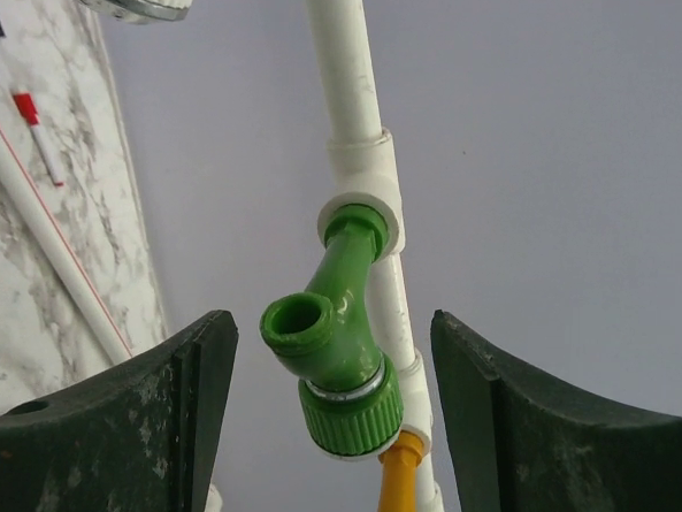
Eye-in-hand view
**Camera distance of the spot at pixel [160, 284], in cm? Just the number.**
72.3

**Based on this photo, what's the distance between the spot at pixel [346, 66] and the spot at pixel [289, 405], in cm? Just the number.**
64.0

**Please verify whether the lens is less than 150 cm from the spot at pixel [431, 375].**
Yes.

**At what distance from the camera does the spot at pixel [306, 457] appear, in cm? Just the number.**
75.1

